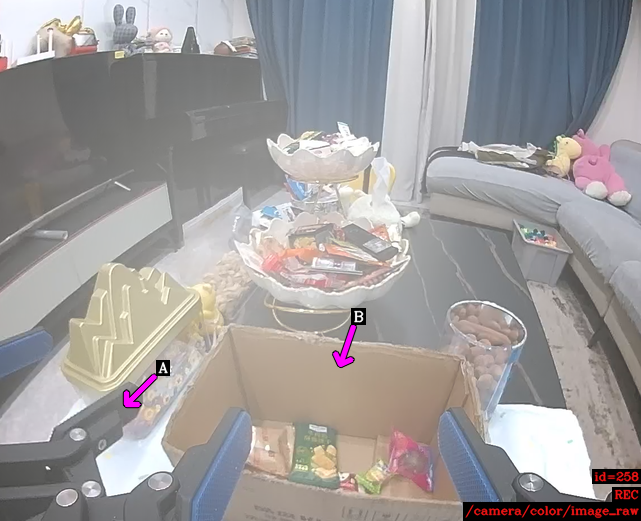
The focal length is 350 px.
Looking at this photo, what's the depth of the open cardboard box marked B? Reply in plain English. Close to 31.6 centimetres.
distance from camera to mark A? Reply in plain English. I'd say 12.6 centimetres.
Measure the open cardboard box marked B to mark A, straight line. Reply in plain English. Just about 22.0 centimetres.
